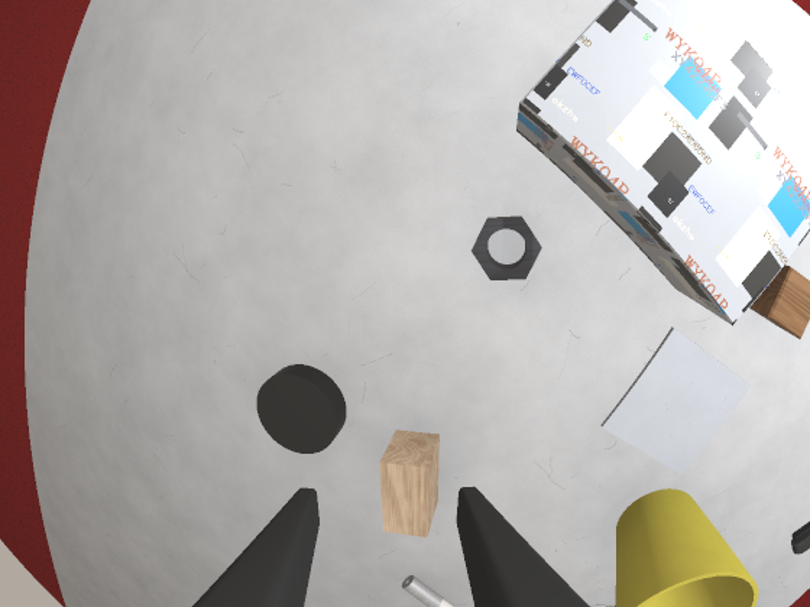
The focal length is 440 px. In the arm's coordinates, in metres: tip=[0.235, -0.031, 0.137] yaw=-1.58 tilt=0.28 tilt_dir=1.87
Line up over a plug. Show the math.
Plug: pixel (809, 535)
Spot straight below the gripper: (444, 369)
Error right in the image ≈ 0.322 m
Error up in the image ≈ -0.130 m
Image right, in the arm's axes = (cos(yaw), sin(yaw)) = (cos(-1.58), sin(-1.58)) = (-0.009, -1.000)
Image up, in the arm's axes = (-sin(yaw), cos(yaw)) = (1.000, -0.009)
Move = error right · image right + error up · image up = 0.322 · (-0.009, -1.000) + (-0.130) · (1.000, -0.009) = (-0.133, -0.321) m
Target = tip + move = (0.235, -0.031) + (-0.133, -0.321) = (0.102, -0.352) m
Length of the move = √((-0.133)² + (-0.321)²) = 0.347 m
Lined up to begin with (within 0.02 m)? 0.347 ≥ 0.02, so no
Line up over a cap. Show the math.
Cap: pixel (301, 408)
Spot straight below the gripper: (444, 369)
Error right in the image ≈ -0.088 m
Error up in the image ≈ -0.031 m
Image right, in the arm's axes = (cos(yaw), sin(yaw)) = (cos(-1.58), sin(-1.58)) = (-0.009, -1.000)
Image up, in the arm's axes = (-sin(yaw), cos(yaw)) = (1.000, -0.009)
Move = error right · image right + error up · image up = -0.088 · (-0.009, -1.000) + (-0.031) · (1.000, -0.009) = (-0.030, 0.088) m
Target = tip + move = (0.235, -0.031) + (-0.030, 0.088) = (0.205, 0.057) m
Length of the move = √((-0.030)² + 0.088²) = 0.093 m
Lined up to begin with (within 0.02 m)? 0.093 ≥ 0.02, so no
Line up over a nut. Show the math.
Nut: pixel (506, 269)
Spot straight below the gripper: (444, 369)
Error right in the image ≈ 0.033 m
Error up in the image ≈ 0.065 m
Image right, in the arm's axes = (cos(yaw), sin(yaw)) = (cos(-1.58), sin(-1.58)) = (-0.009, -1.000)
Image up, in the arm's axes = (-sin(yaw), cos(yaw)) = (1.000, -0.009)
Move = error right · image right + error up · image up = 0.033 · (-0.009, -1.000) + 0.065 · (1.000, -0.009) = (0.065, -0.034) m
Target = tip + move = (0.235, -0.031) + (0.065, -0.034) = (0.300, -0.065) m
Length of the move = √(0.065² + (-0.034)²) = 0.073 m
Lined up to begin with (within 0.02 m)? 0.073 ≥ 0.02, so no
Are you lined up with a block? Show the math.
Block: pixel (410, 483)
Spot straight below the gripper: (444, 369)
Error right in the image ≈ -0.011 m
Error up in the image ≈ -0.059 m
Image right, in the arm's axes = (cos(yaw), sin(yaw)) = (cos(-1.58), sin(-1.58)) = (-0.009, -1.000)
Image up, in the arm's axes = (-sin(yaw), cos(yaw)) = (1.000, -0.009)
Move = error right · image right + error up · image up = -0.011 · (-0.009, -1.000) + (-0.059) · (1.000, -0.009) = (-0.059, 0.012) m
Target = tip + move = (0.235, -0.031) + (-0.059, 0.012) = (0.176, -0.019) m
Length of the move = √((-0.059)² + 0.012²) = 0.060 m
Lined up (within 0.02 m)? 0.060 ≥ 0.02, so no
